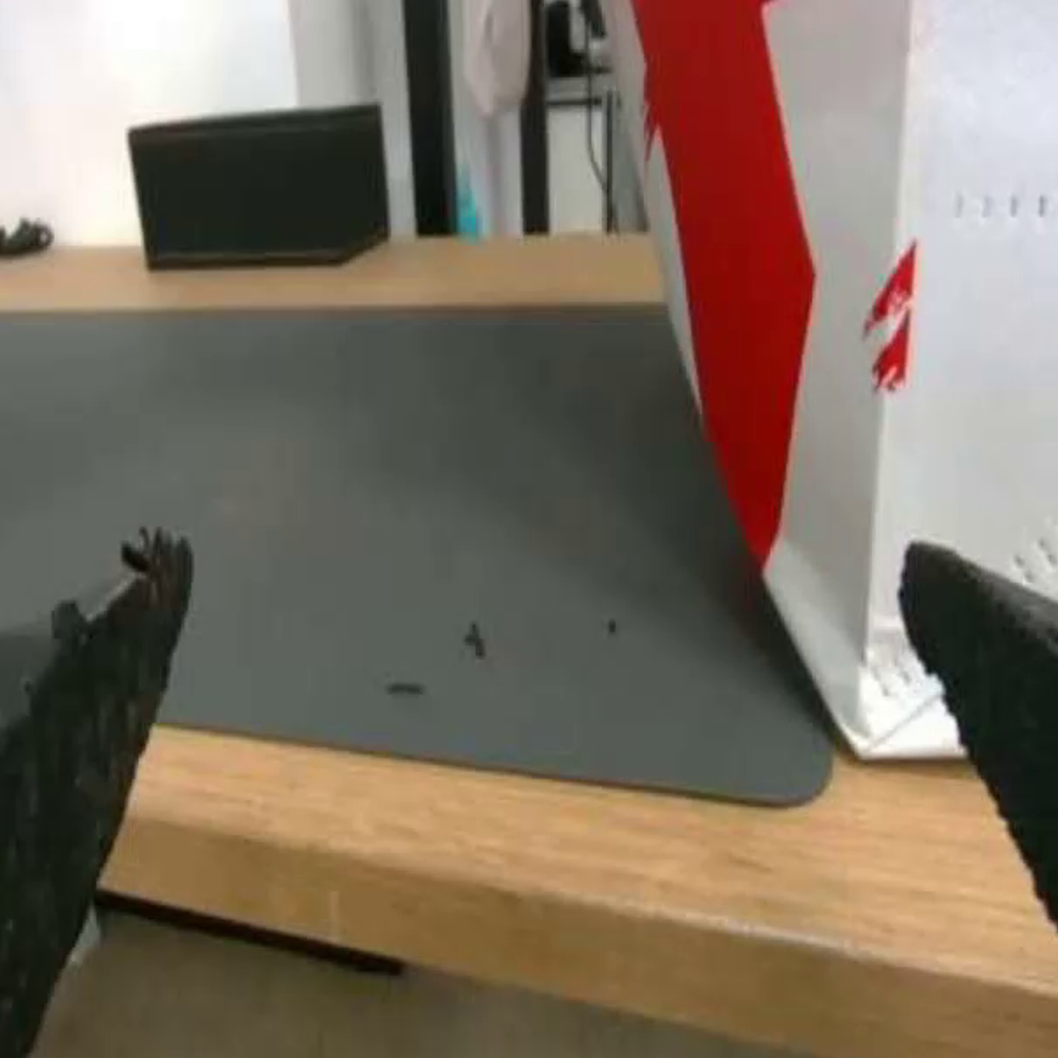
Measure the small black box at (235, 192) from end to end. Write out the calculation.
Actual size ≈ 22.8 cm
Edge pixels: (139, 201), (385, 180)
Size in the image = √((385 - 139)² + (201 - 180)²) = 247 px
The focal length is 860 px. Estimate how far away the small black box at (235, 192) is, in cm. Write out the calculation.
Distance = focal length × actual size / size in the image = 860 × 22.8 / 247 = 79.4 cm
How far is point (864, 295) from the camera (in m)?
0.204
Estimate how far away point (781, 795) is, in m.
0.227
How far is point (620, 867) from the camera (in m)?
0.215
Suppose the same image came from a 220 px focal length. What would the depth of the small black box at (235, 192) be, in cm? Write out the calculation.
Distance = focal length × actual size / size in the image = 220 × 22.8 / 247 = 20.3 cm
